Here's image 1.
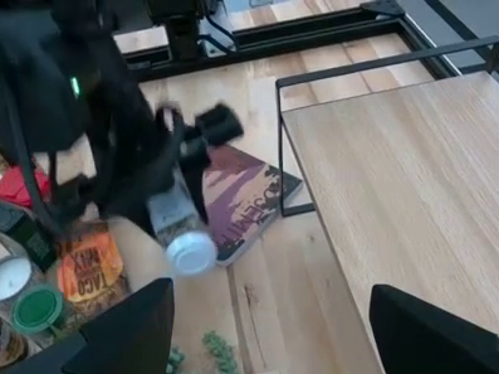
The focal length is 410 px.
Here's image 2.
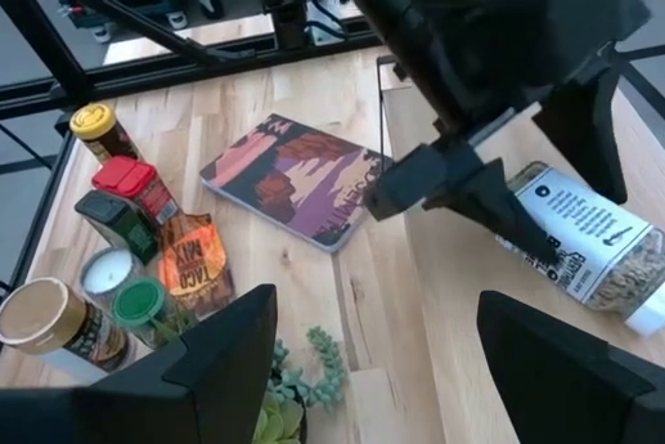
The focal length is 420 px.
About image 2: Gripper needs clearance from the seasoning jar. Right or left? left
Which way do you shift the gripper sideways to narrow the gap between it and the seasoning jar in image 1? left
